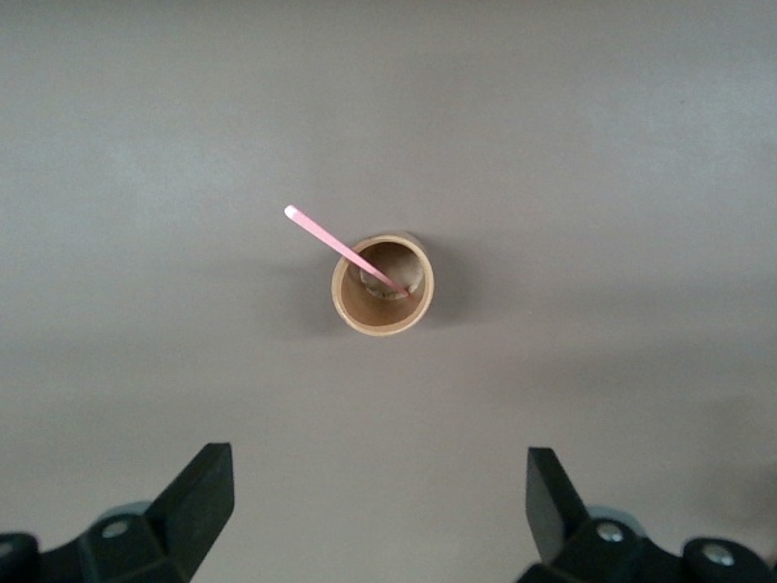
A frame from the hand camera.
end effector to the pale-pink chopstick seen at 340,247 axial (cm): 22.0
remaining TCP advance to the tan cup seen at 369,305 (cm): 30.6
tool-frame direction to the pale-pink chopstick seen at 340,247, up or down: up
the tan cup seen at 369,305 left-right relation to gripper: left
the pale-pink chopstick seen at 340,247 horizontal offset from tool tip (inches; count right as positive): -1.7
